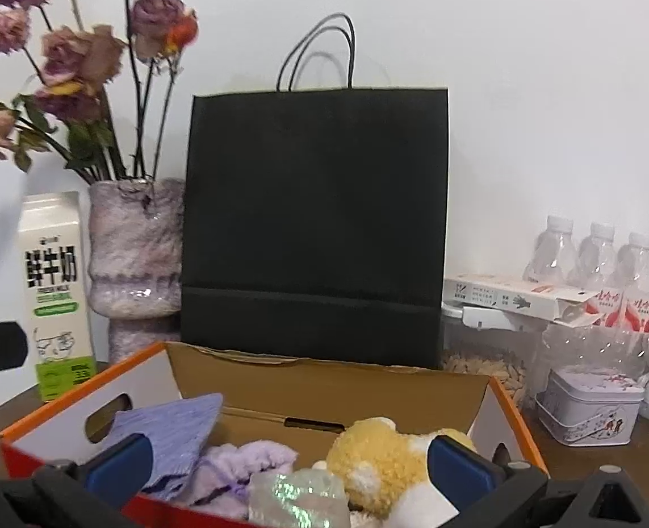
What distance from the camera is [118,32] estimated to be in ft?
1.651

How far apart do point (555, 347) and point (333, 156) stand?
1.058ft

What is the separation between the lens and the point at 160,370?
1.270 ft

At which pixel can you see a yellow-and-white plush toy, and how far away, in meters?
(381, 468), 0.230 meters

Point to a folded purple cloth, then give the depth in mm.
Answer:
[176,434], 260 mm

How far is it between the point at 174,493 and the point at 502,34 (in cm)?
58.0

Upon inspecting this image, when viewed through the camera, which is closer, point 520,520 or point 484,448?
point 520,520

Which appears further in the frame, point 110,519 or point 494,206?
point 494,206

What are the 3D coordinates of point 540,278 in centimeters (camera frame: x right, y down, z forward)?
(25.0, 0.8, 44.5)

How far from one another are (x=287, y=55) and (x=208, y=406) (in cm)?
41.7

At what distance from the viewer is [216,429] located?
14.46 inches

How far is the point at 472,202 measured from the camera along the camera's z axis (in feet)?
1.566

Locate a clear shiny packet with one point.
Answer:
(298, 499)

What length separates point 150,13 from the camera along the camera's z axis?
307mm

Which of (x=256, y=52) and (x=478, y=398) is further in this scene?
(x=256, y=52)

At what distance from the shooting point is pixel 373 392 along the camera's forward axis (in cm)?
37.3

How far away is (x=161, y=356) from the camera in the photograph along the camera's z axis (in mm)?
395

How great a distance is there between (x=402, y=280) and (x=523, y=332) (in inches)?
5.33

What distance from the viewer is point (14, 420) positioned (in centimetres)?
33.5

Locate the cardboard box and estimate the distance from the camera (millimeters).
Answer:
(509, 411), 285 millimeters

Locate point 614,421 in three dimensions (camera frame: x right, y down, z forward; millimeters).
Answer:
(308, 146, 342)

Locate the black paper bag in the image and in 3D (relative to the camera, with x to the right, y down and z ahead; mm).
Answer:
(318, 212), at (-5, -47, 387)

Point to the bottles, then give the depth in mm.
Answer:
[594, 275], 438 mm
